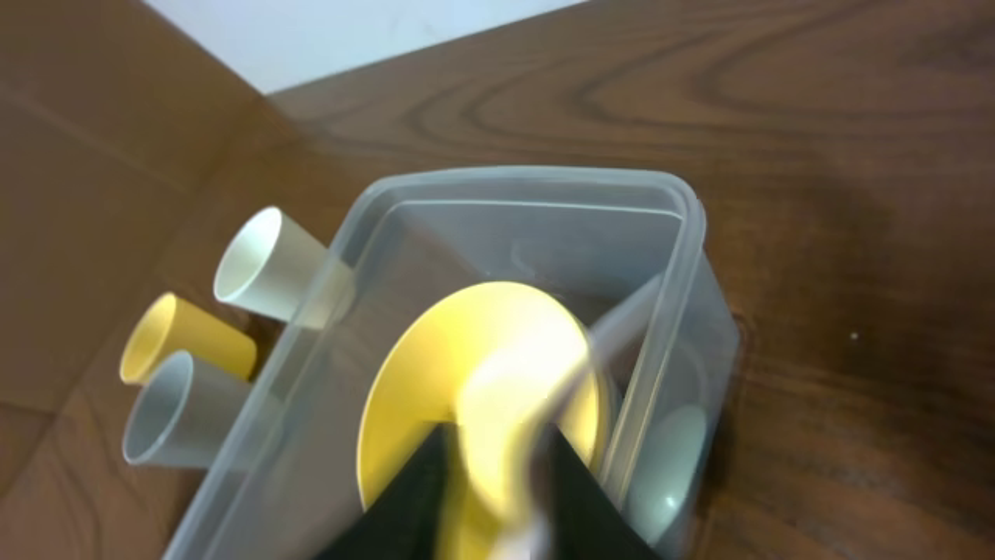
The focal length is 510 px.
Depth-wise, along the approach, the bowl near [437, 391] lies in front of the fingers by 129 mm.
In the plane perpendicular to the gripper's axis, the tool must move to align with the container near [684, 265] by 52 mm to the right and 17 mm up.
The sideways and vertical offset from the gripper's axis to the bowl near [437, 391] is 28 mm to the left and 82 mm down.
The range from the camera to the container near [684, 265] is 137 mm.
